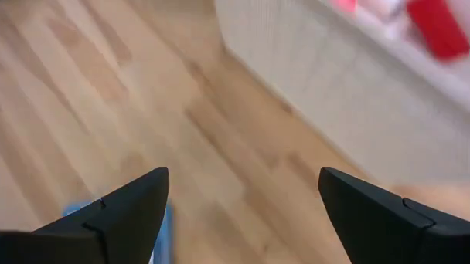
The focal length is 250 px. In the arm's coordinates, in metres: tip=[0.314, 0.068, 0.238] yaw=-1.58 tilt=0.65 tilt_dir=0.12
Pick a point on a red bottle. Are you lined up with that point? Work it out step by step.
Red bottle: at (430, 11)
Going straight down, the gripper lands at: (252, 203)
Error right in the image ≈ 0.269 m
Error up in the image ≈ 0.271 m
Image right, in the arm's axes = (cos(yaw), sin(yaw)) = (cos(-1.58), sin(-1.58)) = (-0.009, -1.000)
Image up, in the arm's axes = (-sin(yaw), cos(yaw)) = (1.000, -0.009)
Move = error right · image right + error up · image up = 0.269 · (-0.009, -1.000) + 0.271 · (1.000, -0.009) = (0.269, -0.271) m
Goal = tip + move = (0.314, 0.068) + (0.269, -0.271) = (0.583, -0.203) m
Distance to move = √(0.269² + (-0.271)²) = 0.382 m
Lined up (within 0.02 m)? 0.382 ≥ 0.02, so no
